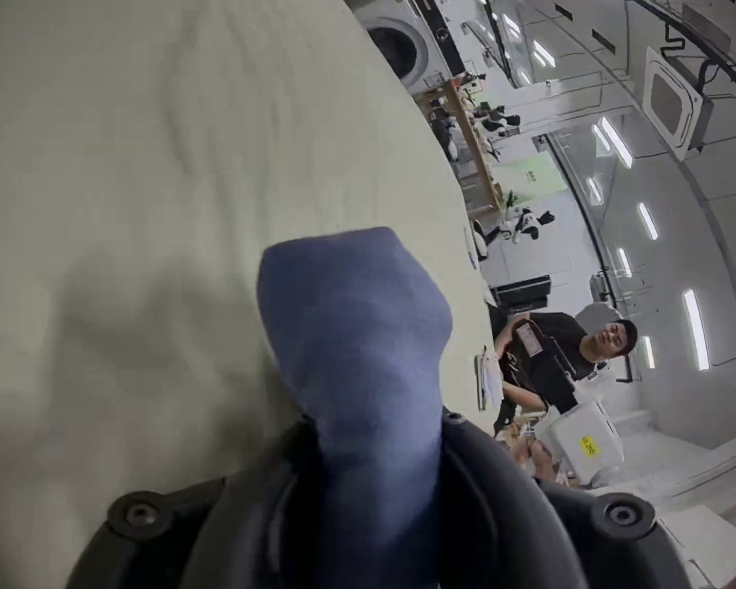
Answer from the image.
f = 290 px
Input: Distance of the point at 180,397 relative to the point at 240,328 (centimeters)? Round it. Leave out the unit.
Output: 6
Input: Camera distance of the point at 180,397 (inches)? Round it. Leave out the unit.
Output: 5
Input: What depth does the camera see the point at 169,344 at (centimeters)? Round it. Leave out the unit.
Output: 13
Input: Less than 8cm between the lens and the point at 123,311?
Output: no
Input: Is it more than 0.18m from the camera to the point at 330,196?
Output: yes
